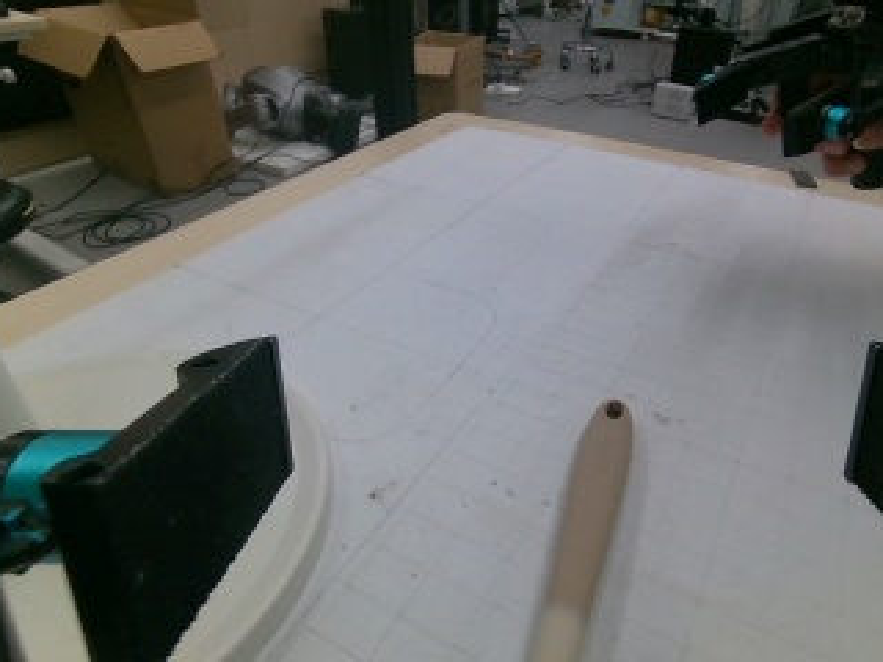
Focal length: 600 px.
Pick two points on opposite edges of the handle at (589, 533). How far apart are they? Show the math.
Physical size: about 1.8 cm
Opposite edges: (562, 527), (607, 538)
Size in the image = sqrt((607 - 562)^2 + (538 - 527)^2) = 46 px
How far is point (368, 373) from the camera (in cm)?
32.8
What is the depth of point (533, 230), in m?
0.482
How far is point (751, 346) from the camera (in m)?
0.363
